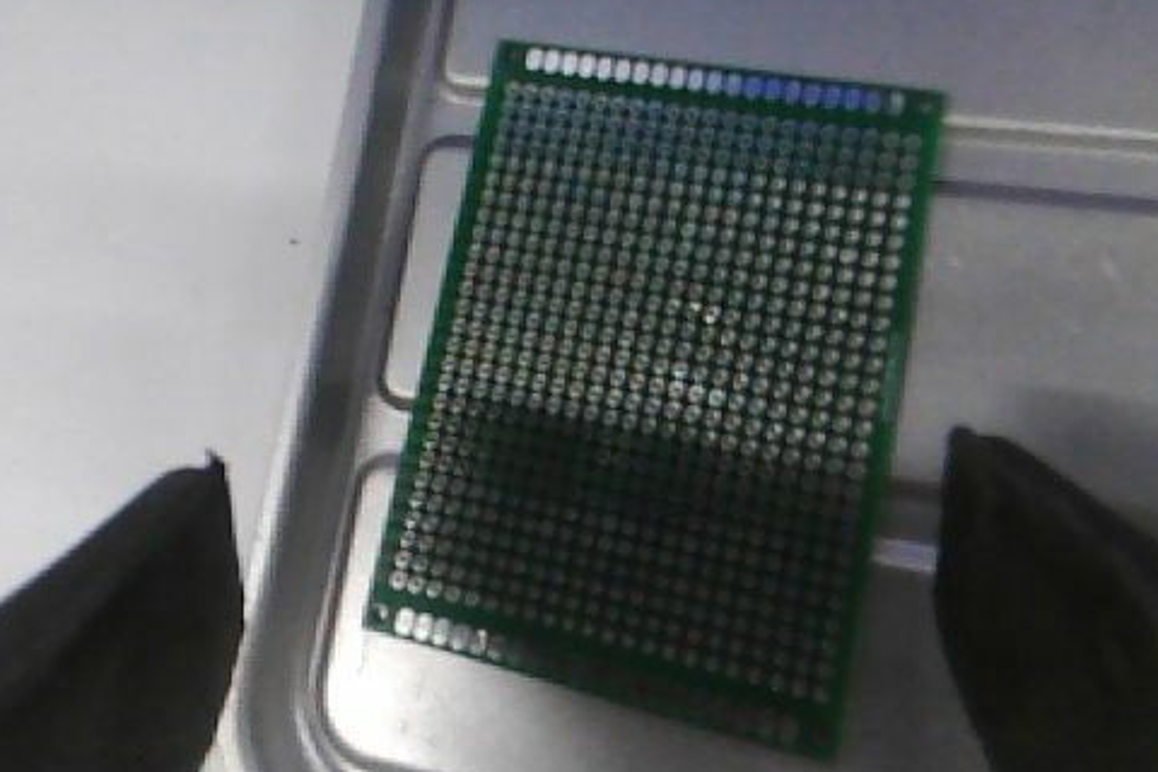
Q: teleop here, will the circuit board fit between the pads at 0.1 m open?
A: yes
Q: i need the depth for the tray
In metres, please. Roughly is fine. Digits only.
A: 0.16
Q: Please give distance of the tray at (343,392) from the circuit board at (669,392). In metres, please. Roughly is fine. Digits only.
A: 0.04
